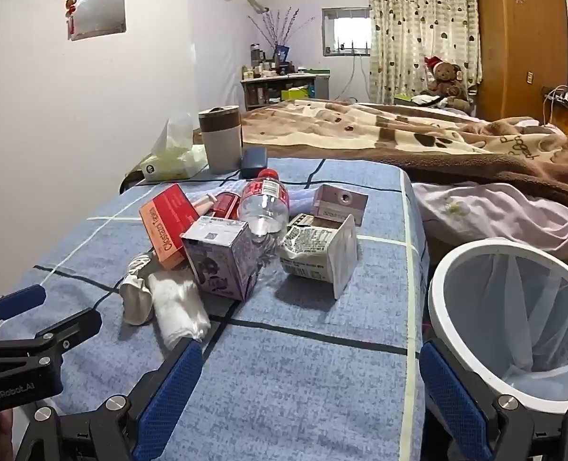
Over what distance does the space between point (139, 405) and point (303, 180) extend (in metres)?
0.475

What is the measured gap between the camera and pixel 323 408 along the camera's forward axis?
0.169m

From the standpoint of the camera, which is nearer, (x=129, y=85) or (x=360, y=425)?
(x=360, y=425)

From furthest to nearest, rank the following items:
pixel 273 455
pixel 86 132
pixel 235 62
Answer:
pixel 235 62 > pixel 86 132 > pixel 273 455

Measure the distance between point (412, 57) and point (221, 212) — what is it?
2.700 m

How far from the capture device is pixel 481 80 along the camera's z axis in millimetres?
1882

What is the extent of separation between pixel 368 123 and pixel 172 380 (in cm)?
124.3

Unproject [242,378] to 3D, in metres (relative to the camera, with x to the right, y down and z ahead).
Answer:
(-0.033, 0.109, 0.196)

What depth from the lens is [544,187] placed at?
523 millimetres

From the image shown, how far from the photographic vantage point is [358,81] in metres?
2.505

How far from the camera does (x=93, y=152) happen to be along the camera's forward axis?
125.5cm

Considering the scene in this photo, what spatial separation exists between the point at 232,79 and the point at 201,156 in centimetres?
209.2

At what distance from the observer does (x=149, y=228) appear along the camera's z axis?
306 millimetres

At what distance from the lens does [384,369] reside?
0.188 metres

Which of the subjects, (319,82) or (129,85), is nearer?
(129,85)

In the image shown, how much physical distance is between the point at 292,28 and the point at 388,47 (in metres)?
0.951

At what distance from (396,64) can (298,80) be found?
925mm

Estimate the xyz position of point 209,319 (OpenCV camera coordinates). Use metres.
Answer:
(-0.065, 0.074, 0.235)

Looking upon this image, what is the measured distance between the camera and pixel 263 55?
8.358 ft

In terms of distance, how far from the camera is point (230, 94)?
2.346 m

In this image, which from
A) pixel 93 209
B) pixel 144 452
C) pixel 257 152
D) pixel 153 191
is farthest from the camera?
pixel 93 209

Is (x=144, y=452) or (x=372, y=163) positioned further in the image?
(x=372, y=163)

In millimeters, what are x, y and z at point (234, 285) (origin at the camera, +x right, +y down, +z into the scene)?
(-45, 50, 260)
